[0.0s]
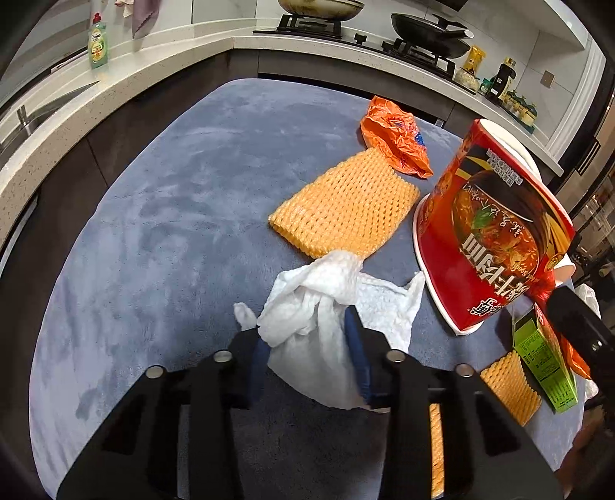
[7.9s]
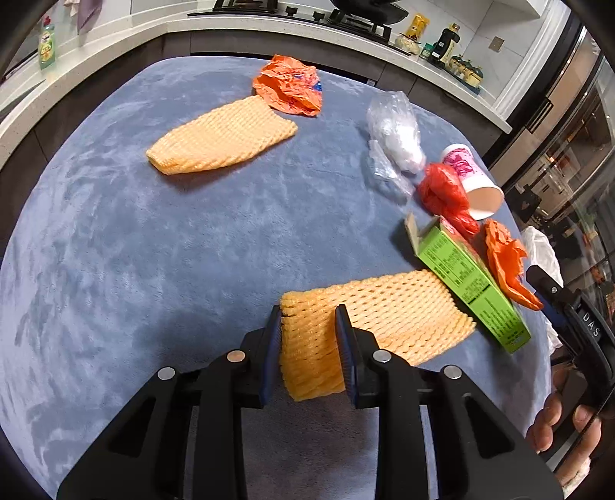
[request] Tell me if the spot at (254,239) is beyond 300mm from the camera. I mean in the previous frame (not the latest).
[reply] no
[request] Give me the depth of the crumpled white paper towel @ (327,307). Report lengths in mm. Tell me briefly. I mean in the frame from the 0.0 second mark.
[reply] Estimated at 106mm.
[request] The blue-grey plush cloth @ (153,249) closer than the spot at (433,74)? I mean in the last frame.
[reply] yes
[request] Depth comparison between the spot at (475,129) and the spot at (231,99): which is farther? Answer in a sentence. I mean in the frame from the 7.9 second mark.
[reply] The spot at (475,129), it's more distant.
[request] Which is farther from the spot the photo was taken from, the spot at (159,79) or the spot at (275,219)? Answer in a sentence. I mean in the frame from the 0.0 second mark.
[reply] I'd go with the spot at (159,79).
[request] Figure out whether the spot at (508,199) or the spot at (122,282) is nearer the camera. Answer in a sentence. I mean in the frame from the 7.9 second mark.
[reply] The spot at (122,282) is closer to the camera.
